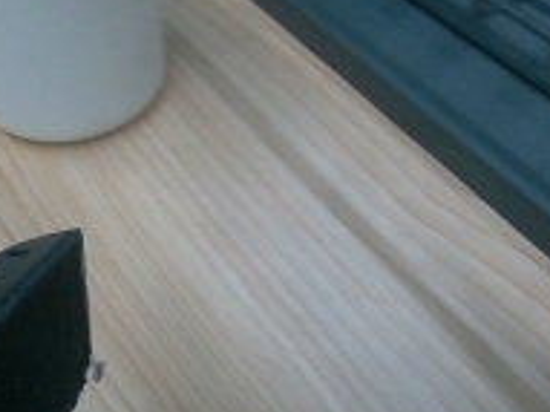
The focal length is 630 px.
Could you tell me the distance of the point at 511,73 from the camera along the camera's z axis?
0.648 ft

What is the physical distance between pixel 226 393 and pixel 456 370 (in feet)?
0.190

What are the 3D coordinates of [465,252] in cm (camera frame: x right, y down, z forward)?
(5.4, 1.3, 17.9)

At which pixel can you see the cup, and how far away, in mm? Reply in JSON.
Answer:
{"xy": [38, 4], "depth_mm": 162}

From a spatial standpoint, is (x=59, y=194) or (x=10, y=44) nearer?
(x=10, y=44)

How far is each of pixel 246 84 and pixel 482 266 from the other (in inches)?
4.04

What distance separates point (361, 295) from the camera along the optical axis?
17.0 cm

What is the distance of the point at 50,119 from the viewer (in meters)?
0.192

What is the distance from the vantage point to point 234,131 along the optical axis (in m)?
0.209

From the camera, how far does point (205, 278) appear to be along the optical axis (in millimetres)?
172

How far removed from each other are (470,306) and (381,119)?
75 millimetres

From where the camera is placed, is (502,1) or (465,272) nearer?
(465,272)

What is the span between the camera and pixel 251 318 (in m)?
0.165

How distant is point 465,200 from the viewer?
19.2 cm

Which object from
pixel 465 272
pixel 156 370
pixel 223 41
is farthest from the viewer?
pixel 223 41

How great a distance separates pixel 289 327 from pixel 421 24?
116mm

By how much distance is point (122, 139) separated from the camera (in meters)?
0.206

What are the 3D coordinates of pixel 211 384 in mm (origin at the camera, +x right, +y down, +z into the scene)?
(-16, 44, 153)
